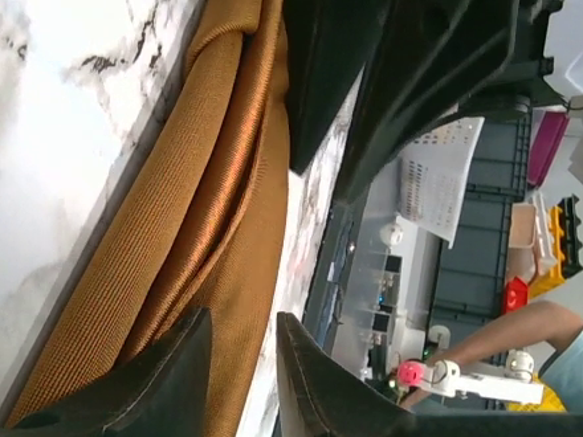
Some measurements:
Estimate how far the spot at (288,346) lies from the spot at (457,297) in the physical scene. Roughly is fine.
About 246 cm.
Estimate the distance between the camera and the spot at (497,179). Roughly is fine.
Estimated at 254 cm.
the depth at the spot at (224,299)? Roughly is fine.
That's 15 cm.
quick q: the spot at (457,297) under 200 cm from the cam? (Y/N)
N.
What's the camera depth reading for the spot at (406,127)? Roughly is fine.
The spot at (406,127) sits about 20 cm away.
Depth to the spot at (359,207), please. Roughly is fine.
Maybe 48 cm.
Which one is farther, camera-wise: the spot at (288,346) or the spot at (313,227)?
That's the spot at (313,227).
